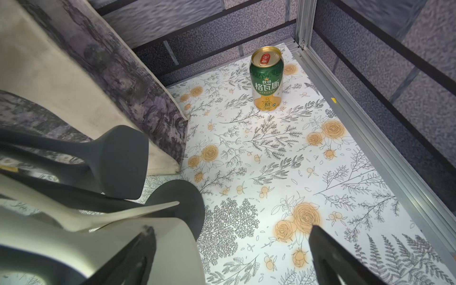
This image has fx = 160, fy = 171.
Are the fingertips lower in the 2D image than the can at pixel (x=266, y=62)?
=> Yes.
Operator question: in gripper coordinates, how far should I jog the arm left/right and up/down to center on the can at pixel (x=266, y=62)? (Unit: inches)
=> It's 2.5 inches right and 3.2 inches up.
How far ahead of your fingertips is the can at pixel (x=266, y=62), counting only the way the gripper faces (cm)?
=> I'd say 26.2 centimeters.
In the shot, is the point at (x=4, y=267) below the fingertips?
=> Yes.
